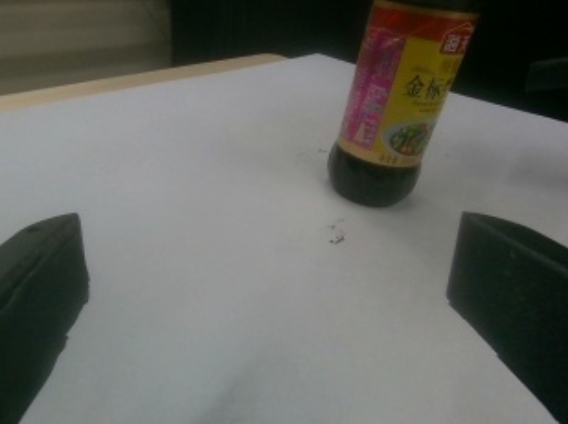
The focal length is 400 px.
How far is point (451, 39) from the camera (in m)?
0.23
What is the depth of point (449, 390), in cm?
17.3
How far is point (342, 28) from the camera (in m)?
1.13
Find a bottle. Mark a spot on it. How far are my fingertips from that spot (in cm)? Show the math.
Where the fingertips would meet: at (262, 230), depth ≈ 11.4 cm
Bottle: at (397, 103), depth ≈ 25.1 cm
Forward = object depth − fingertip depth = 25.1 − 11.4 = 13.7 cm
Right of the fingertips ≈ 9.8 cm
Down from the fingertips ≈ -7.1 cm
Total distance = √(forward² + right² + down²) = √(13.7² + 9.8² + (-7.1)²) = 18.3 cm
